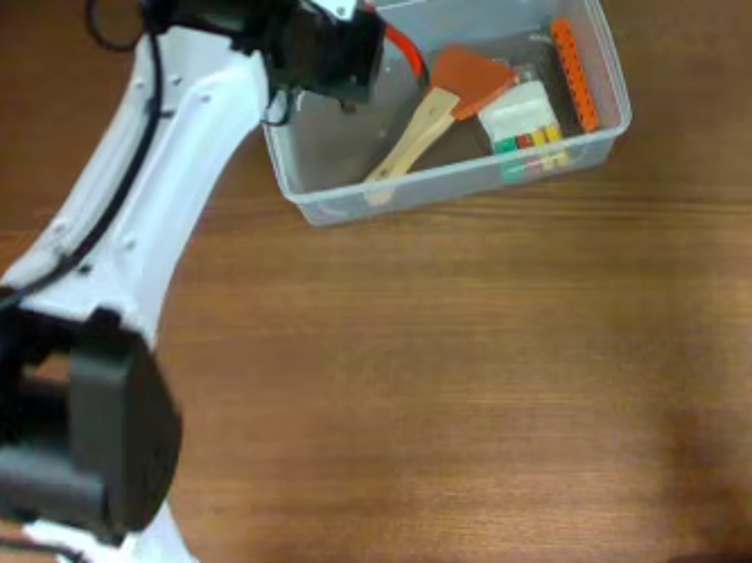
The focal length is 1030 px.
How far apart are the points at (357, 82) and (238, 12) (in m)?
0.191
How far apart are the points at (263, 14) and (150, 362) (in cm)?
20.3
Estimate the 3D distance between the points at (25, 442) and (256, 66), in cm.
21.7
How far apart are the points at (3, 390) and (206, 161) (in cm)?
14.5
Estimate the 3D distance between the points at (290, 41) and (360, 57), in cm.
16.2
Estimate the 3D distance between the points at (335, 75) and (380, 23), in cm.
5.0
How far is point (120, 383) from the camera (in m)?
0.434
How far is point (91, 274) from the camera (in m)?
0.462
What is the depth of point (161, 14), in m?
0.560
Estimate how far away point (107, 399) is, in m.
0.438
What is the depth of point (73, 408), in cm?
44.4
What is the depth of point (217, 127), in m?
0.537
